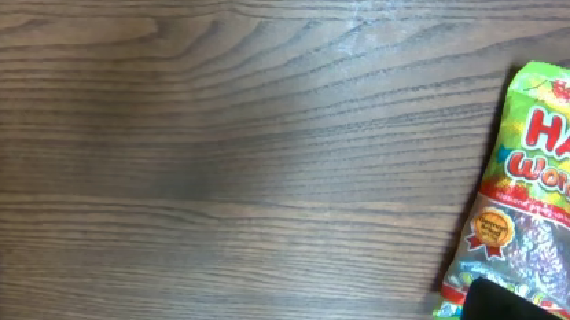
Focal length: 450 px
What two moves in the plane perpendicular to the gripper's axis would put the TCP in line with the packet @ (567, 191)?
Right by 21.1 centimeters, then down by 7.0 centimeters.
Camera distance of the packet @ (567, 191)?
26.8 centimeters.
